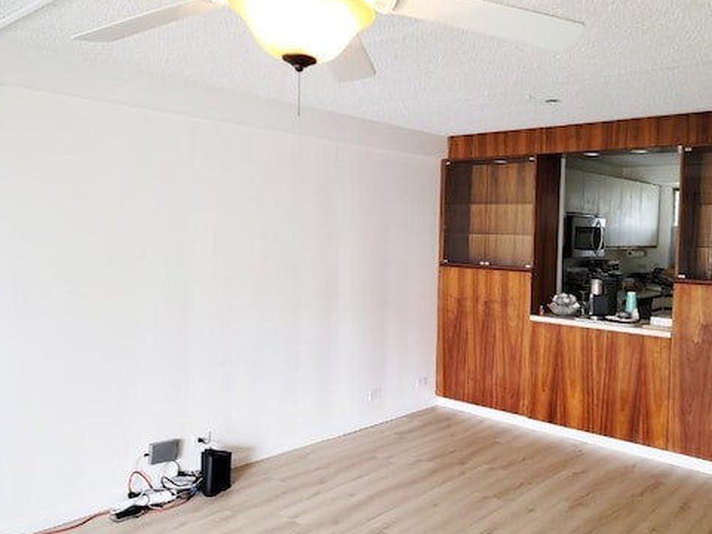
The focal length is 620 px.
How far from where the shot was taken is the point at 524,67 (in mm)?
3105

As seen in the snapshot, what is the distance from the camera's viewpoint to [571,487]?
392cm

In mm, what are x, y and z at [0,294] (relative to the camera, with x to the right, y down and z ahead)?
(-1710, 131, 3097)

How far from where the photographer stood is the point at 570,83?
11.2ft

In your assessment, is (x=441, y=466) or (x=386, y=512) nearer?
(x=386, y=512)

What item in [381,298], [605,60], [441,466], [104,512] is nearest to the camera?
[605,60]

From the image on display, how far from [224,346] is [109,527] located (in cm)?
119

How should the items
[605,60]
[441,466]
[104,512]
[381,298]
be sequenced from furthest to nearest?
[381,298], [441,466], [104,512], [605,60]

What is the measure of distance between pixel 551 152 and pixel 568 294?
49.2 inches

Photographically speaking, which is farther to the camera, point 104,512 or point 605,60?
point 104,512

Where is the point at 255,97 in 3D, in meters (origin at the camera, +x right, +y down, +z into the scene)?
(-0.65, -1.10, 4.06)

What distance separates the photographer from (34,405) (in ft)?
10.7

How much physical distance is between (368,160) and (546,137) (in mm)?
1423

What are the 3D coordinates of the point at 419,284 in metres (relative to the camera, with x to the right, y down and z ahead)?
(0.56, 0.15, 5.48)

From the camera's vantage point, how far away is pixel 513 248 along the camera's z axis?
525 centimetres

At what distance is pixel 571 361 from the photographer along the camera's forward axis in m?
4.81

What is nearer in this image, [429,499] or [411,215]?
[429,499]

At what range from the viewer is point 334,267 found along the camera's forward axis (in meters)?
4.72

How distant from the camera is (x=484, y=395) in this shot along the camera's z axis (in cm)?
539

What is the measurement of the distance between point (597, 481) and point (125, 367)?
3.01m

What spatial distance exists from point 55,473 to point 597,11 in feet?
11.1

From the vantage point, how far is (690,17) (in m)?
2.30

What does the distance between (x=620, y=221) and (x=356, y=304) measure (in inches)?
118
